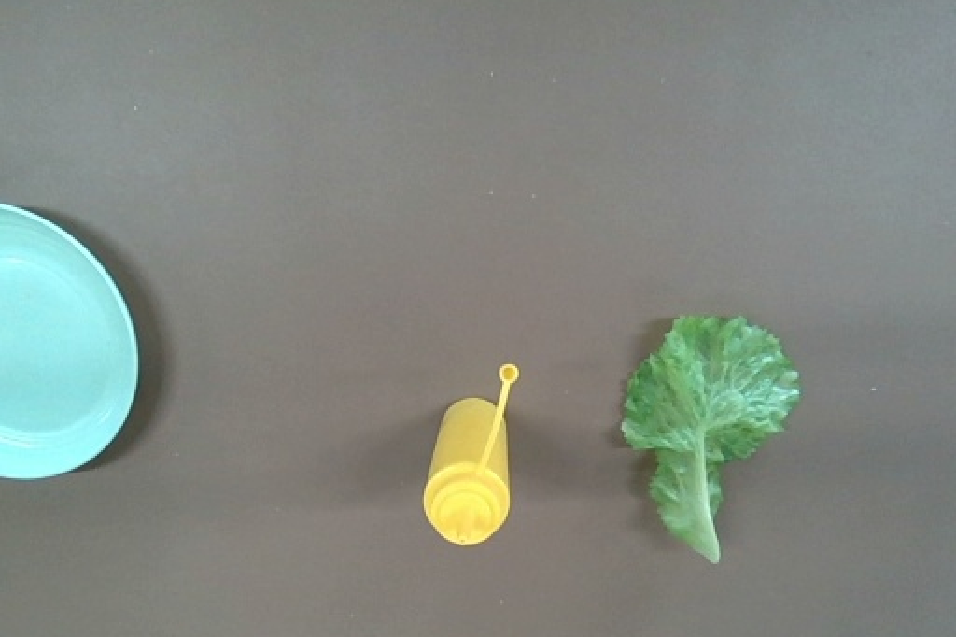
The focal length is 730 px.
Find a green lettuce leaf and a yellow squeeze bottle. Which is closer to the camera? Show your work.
Green lettuce leaf: pixel (719, 389), depth ≈ 50.0 cm
Yellow squeeze bottle: pixel (467, 495), depth ≈ 38.7 cm
Comparison: 38.7 < 50.0
Answer: yellow squeeze bottle
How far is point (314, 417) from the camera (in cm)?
53.8
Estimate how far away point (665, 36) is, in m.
0.455
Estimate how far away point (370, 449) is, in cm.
54.3
